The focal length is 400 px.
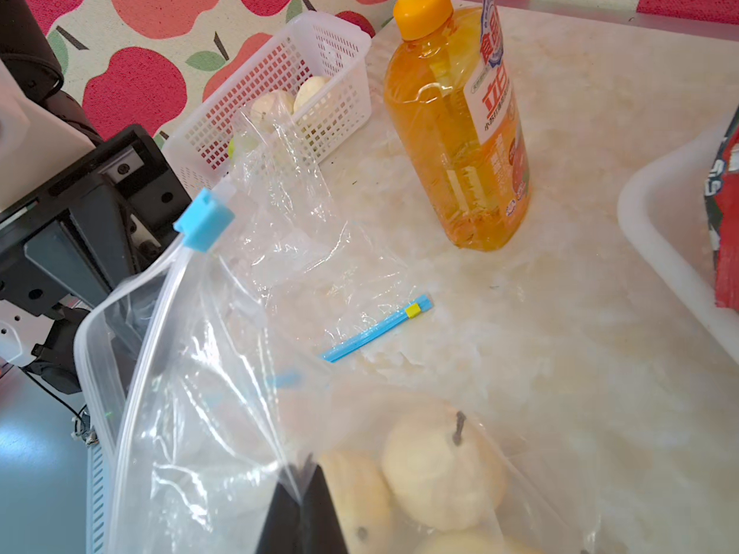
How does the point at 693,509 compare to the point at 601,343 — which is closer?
the point at 693,509

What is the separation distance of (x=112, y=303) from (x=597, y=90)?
0.502 metres

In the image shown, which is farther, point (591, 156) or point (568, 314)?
point (591, 156)

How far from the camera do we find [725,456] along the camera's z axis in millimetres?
287

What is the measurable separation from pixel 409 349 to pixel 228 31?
575 mm

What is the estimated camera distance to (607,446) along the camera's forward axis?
30.8 cm

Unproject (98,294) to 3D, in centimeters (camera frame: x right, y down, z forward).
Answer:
(-10.2, 0.6, 13.4)

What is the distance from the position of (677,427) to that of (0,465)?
87.3 centimetres

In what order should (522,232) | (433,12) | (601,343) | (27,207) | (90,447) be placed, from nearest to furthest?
1. (27,207)
2. (433,12)
3. (601,343)
4. (522,232)
5. (90,447)

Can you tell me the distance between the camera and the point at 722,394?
301 millimetres

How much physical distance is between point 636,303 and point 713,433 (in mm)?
89

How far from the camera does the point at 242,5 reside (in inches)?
24.33

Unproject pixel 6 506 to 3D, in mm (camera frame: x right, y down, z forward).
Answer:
(-542, 324, 515)

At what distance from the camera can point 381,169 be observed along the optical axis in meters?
0.537

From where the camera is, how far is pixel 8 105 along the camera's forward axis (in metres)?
0.101

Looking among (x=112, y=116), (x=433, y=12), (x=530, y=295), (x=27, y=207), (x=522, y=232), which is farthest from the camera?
(x=112, y=116)

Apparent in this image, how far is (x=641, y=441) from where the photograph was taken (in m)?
0.303

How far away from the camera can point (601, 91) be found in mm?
457

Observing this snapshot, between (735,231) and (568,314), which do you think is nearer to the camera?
(735,231)

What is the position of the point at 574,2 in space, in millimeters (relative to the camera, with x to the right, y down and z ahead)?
(261, -338, 570)

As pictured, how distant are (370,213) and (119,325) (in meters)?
0.397

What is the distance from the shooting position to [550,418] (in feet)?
1.075

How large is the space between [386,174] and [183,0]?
0.416 m
